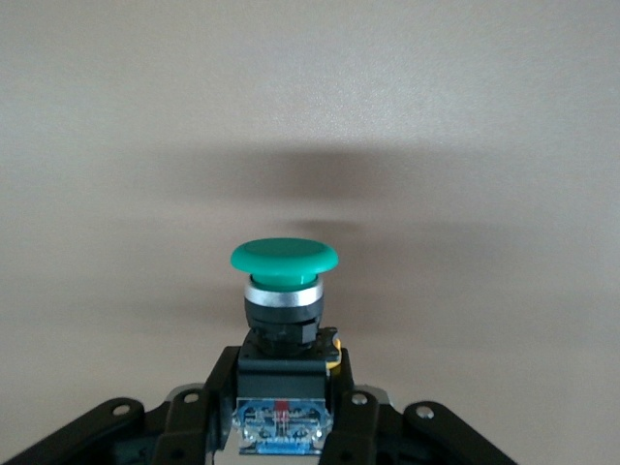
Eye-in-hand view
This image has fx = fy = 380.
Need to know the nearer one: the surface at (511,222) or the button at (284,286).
button at (284,286)
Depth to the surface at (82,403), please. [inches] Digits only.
10.8
